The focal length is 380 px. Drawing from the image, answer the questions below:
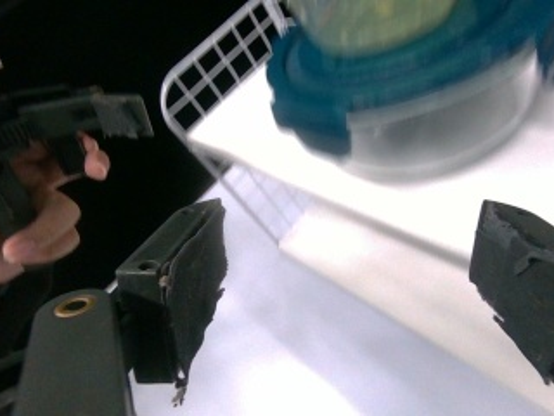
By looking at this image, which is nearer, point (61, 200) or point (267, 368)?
point (61, 200)

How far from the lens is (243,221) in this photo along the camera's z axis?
57.1 centimetres

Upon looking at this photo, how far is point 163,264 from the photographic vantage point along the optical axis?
0.071 metres

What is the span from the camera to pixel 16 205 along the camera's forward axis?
25.7 cm

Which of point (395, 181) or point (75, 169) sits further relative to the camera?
point (75, 169)

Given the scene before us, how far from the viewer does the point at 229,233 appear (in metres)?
0.569

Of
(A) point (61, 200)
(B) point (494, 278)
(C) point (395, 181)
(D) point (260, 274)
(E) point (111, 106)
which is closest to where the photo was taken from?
(B) point (494, 278)

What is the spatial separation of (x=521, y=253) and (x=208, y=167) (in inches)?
13.69

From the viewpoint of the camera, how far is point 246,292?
48.0 centimetres

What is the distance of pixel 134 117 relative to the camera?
24.0cm

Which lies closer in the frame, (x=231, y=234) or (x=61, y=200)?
(x=61, y=200)

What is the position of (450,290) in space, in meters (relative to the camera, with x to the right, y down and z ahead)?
(0.163, 0.077, 0.338)

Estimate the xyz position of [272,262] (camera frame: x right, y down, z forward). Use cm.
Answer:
(-0.4, 7.1, 49.1)

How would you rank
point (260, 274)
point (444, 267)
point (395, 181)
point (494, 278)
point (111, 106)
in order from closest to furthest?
1. point (494, 278)
2. point (395, 181)
3. point (111, 106)
4. point (444, 267)
5. point (260, 274)

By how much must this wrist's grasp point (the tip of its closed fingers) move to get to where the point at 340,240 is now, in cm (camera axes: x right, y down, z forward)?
(5.6, 3.1, 32.8)

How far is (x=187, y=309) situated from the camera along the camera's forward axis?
0.078 m

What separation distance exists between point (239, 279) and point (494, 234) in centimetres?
43.8

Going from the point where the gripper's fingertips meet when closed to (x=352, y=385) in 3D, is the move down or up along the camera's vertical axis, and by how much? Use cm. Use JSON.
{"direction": "down", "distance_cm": 15.9}

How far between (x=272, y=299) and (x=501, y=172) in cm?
32.5

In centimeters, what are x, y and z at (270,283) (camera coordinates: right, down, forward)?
(-0.6, 9.3, 47.0)

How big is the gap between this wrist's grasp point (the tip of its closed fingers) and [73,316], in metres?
0.071

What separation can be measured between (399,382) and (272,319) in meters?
0.160

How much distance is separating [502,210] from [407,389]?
0.290 meters

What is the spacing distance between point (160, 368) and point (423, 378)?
0.309 metres

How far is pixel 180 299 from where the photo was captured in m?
0.075

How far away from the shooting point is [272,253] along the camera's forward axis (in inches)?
19.66

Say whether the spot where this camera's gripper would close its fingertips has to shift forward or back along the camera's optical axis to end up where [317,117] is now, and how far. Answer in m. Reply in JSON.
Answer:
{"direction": "forward", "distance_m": 0.060}
